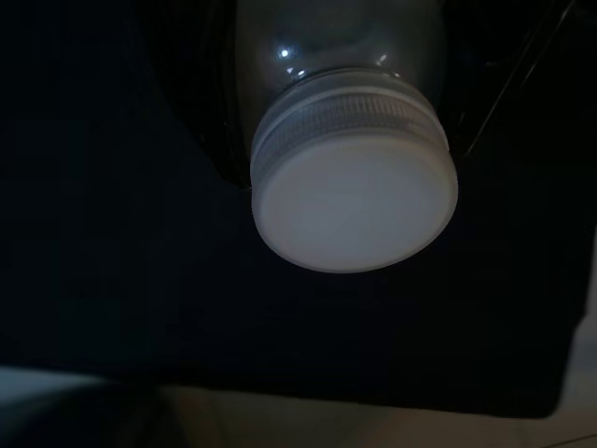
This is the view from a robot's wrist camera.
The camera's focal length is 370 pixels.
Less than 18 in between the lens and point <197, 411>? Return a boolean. false
